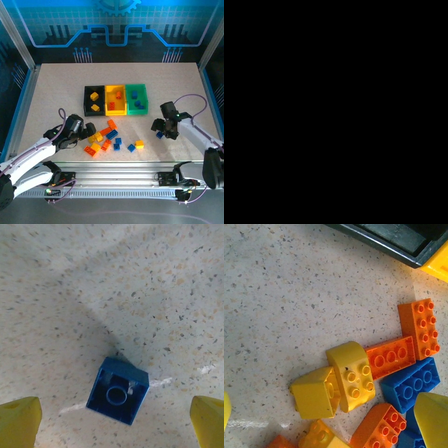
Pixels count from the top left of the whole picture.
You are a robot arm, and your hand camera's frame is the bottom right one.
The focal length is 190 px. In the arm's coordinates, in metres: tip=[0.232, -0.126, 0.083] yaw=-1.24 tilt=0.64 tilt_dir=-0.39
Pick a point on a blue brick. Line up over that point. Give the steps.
Blue brick: pixel (410, 383)
Spot straight below the gripper: (284, 372)
Error right in the picture ≈ 0.128 m
Error up in the picture ≈ -0.019 m
Picture right, in the arm's axes = (cos(yaw), sin(yaw)) = (cos(-1.24), sin(-1.24)) = (0.325, -0.946)
Picture up, in the arm's axes = (-sin(yaw), cos(yaw)) = (0.946, 0.325)
Move = error right · picture right + error up · picture up = 0.128 · (0.325, -0.946) + (-0.019) · (0.946, 0.325) = (0.024, -0.127) m
Target = tip + move = (0.232, -0.126) + (0.024, -0.127) = (0.256, -0.253) m
Length of the move = √(0.024² + (-0.127)²) = 0.129 m
Lined up before the move (within 0.02 m)? 0.129 ≥ 0.02, so no
